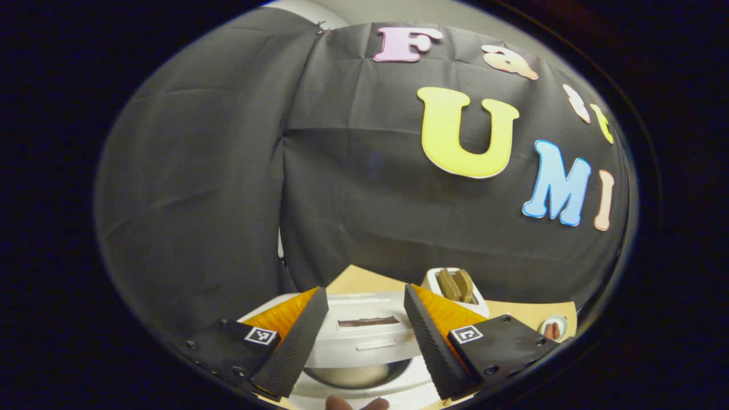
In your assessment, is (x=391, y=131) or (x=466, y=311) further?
(x=391, y=131)

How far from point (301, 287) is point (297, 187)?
0.645m

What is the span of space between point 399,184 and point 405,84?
44.5 cm

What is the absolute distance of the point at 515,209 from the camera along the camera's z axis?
1.573ft

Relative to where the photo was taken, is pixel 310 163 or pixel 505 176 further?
pixel 310 163

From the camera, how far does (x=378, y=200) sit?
63.9 cm

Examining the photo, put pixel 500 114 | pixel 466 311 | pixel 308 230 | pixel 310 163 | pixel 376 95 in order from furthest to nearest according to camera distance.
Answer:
pixel 308 230 > pixel 310 163 > pixel 376 95 > pixel 500 114 > pixel 466 311

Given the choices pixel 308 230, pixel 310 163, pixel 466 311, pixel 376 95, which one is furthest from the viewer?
pixel 308 230

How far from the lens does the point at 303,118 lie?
66.0 cm

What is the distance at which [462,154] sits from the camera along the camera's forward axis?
1.679 ft

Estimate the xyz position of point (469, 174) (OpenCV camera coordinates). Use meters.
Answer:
(0.344, -0.126, 0.519)

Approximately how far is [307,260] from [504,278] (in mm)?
916

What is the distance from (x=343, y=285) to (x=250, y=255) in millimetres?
408

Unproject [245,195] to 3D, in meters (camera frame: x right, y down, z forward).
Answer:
(-0.449, -0.057, 0.572)

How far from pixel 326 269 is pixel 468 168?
76.3 cm

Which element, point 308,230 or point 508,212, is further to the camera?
point 308,230

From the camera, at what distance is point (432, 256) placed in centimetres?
62.5

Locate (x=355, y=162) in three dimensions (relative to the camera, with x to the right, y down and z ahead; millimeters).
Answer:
(-34, -188, 636)

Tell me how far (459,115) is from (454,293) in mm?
616

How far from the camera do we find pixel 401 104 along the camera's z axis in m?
0.544

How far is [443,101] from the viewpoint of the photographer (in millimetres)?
483

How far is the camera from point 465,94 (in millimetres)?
447

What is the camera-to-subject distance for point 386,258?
2.238 ft
